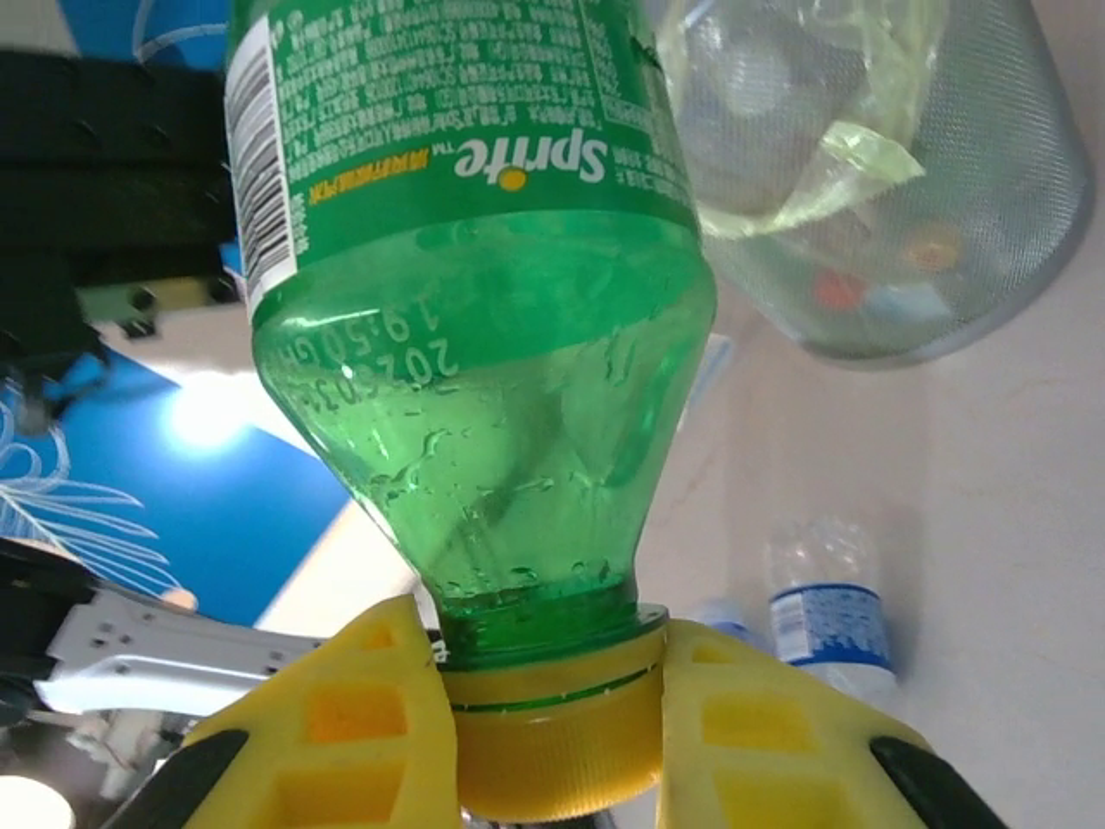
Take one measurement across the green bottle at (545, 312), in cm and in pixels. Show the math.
True span ≈ 5.7 cm
Edge pixels: (254, 347), (715, 293)
Span in the image = sqrt((715 - 254)^2 + (347 - 293)^2) = 464 px
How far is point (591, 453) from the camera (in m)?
0.079
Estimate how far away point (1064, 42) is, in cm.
48.9
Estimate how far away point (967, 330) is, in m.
0.415
